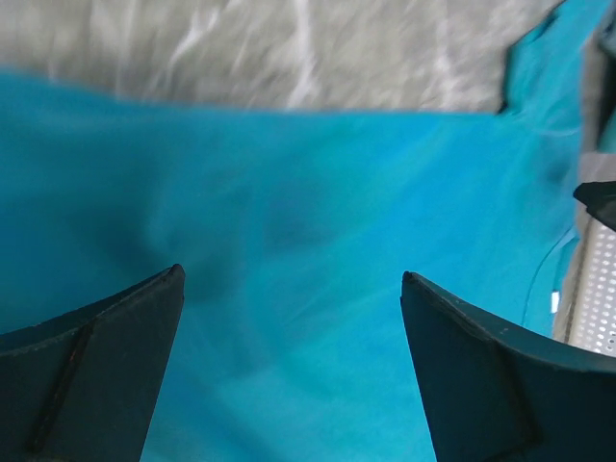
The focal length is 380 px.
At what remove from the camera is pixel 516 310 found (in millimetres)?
402

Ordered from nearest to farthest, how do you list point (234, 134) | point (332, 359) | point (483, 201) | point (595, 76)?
point (234, 134) < point (332, 359) < point (483, 201) < point (595, 76)

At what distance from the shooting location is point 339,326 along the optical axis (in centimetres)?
23.6

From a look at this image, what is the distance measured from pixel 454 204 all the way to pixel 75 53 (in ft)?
0.826

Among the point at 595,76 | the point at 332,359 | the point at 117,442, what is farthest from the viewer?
the point at 595,76

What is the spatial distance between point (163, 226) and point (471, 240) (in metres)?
0.250

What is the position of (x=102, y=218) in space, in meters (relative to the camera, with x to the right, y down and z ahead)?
(-0.077, -0.005, 0.141)

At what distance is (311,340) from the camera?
22.4cm

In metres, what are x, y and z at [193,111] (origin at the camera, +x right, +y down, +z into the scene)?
(-0.046, -0.050, 0.153)

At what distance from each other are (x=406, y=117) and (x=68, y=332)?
0.689 ft

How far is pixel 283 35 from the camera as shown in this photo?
170 millimetres

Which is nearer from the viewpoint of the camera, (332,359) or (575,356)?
(575,356)

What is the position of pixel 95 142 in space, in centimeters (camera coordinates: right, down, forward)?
(-7.6, -3.3, 13.4)

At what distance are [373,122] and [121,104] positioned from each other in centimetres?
13.3

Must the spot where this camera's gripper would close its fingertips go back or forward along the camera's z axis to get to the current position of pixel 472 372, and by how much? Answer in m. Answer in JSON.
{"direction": "back", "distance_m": 0.064}

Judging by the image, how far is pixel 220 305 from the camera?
18.0cm

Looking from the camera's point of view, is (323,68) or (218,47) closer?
(218,47)

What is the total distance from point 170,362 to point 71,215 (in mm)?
78

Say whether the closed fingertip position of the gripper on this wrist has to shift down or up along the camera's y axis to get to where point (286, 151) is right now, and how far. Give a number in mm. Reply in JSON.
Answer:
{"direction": "up", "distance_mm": 57}

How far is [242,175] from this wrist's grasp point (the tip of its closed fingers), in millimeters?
55

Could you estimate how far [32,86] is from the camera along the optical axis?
0.120 meters

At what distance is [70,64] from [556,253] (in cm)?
48.7

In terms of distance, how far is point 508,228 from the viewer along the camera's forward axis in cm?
34.9

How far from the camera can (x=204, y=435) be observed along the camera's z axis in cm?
19.2

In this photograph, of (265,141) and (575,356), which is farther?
(265,141)

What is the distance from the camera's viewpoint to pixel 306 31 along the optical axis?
0.177 m

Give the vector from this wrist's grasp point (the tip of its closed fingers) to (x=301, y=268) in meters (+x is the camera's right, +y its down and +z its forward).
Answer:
(0.003, 0.001, 0.056)
